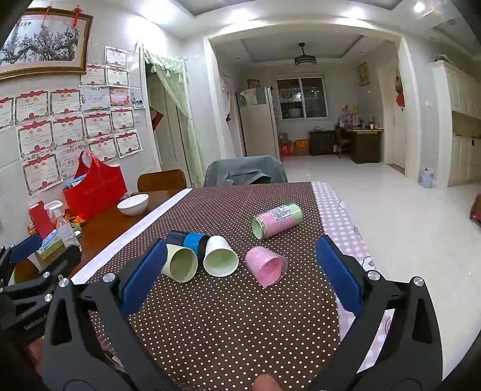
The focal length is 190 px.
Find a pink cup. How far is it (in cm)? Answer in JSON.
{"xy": [268, 266], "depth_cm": 33.2}
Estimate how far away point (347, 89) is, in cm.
396.1
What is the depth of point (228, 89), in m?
3.078
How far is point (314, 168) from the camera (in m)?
3.475
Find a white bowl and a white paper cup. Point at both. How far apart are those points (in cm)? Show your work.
White bowl: at (137, 207), depth ≈ 72.7 cm
White paper cup: at (221, 261), depth ≈ 37.4 cm
Difference in the image plane ≈ 41.9 cm
Depth difference = 72.7 − 37.4 = 35.3 cm
Straight-line distance = √(difference in the image plane² + depth difference²) = √(41.9² + 35.3²) = 54.8 cm
